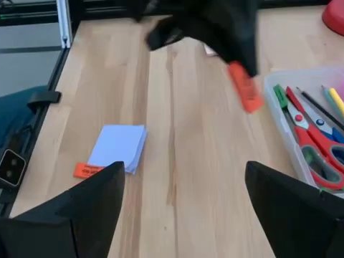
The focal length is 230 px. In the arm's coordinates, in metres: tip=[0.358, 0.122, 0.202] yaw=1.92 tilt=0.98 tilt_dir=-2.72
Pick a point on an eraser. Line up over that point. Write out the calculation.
Eraser: pixel (246, 87)
Spot straight below the gripper: (190, 246)
Error right in the image ~ 0.065 m
Error up in the image ~ 0.121 m
Image right, in the arm's axes = (cos(yaw), sin(yaw)) = (cos(1.92), sin(1.92)) = (-0.342, 0.940)
Image up, in the arm's axes = (-sin(yaw), cos(yaw)) = (-0.940, -0.342)
Move = error right * image right + error up * image up = 0.065 * (-0.342, 0.940) + 0.121 * (-0.940, -0.342) = (-0.136, 0.020) m
Target = tip + move = (0.358, 0.122) + (-0.136, 0.020) = (0.222, 0.142) m
Length of the move = sqrt((-0.136)**2 + 0.020**2) = 0.137 m
Lined up before the move (within 0.02 m)? 0.137 >= 0.02, so no
